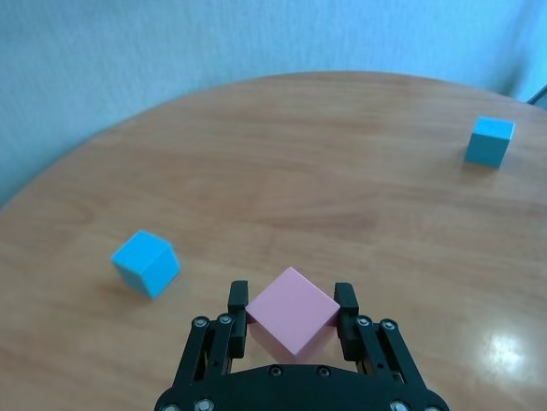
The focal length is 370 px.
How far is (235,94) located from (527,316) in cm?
39.8

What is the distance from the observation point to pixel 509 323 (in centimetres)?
22.0

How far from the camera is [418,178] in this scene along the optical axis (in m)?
0.325

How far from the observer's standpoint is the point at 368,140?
37.6 cm

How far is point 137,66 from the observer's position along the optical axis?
448 millimetres

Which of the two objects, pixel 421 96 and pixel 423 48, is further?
pixel 423 48

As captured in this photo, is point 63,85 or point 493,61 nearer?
point 63,85

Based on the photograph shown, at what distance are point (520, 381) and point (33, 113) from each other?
48.3cm

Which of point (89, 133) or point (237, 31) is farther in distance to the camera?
point (237, 31)

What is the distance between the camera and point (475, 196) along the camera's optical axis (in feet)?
0.990

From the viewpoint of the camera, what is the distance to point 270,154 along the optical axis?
1.232 ft

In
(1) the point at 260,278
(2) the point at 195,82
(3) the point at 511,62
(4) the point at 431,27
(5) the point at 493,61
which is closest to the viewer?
(1) the point at 260,278

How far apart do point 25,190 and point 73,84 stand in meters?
0.130

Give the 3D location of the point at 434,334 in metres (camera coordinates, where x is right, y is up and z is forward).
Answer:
(0.096, -0.077, 0.220)

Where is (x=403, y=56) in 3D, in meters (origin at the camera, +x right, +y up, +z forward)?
(0.299, 0.341, 0.839)

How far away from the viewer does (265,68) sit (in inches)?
23.02

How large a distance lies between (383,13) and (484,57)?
24.75 inches

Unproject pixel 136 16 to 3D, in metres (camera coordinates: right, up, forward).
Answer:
(-0.159, 0.221, 0.421)

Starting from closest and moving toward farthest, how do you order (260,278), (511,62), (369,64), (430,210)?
(260,278) < (430,210) < (369,64) < (511,62)

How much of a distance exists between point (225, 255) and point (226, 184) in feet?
0.283

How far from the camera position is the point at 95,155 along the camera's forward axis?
40.9 cm

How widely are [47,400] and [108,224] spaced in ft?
0.482

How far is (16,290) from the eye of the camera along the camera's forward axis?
27.6cm
